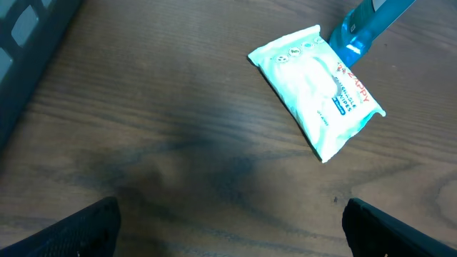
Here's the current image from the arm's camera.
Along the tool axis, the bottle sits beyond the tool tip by 174 millimeters.
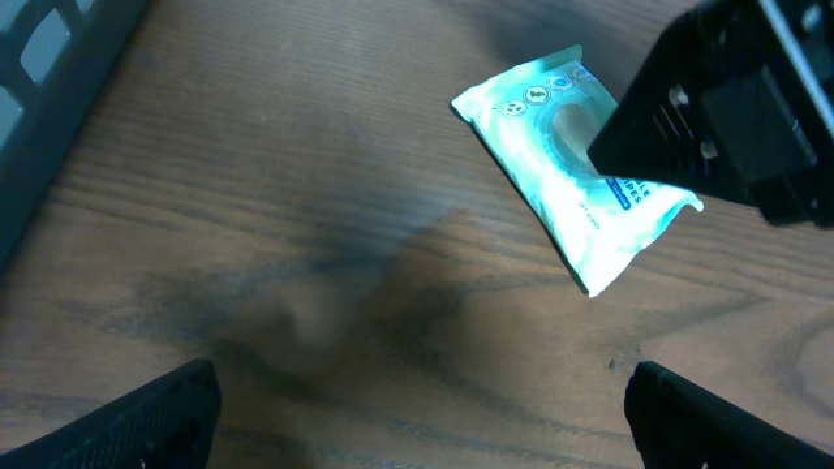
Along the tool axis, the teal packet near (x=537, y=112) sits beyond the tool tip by 155 millimeters.
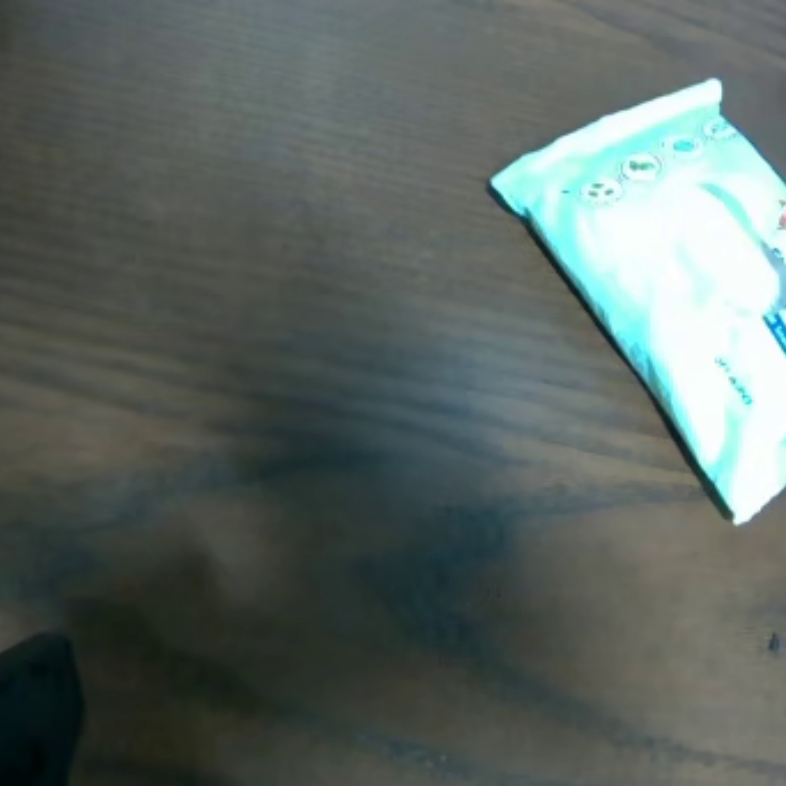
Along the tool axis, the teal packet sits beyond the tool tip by 122 millimeters.
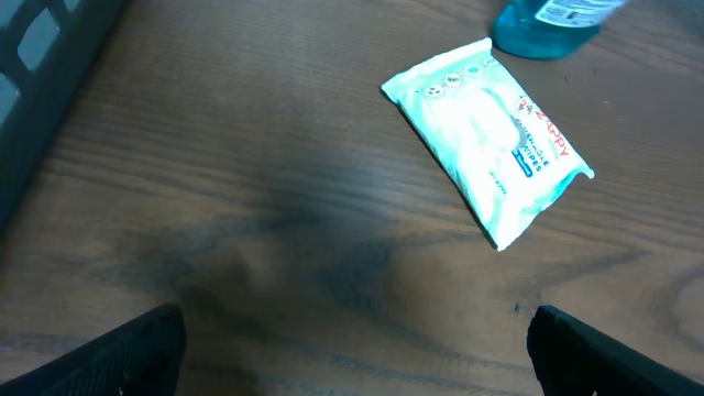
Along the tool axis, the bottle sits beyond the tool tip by 226 millimeters.
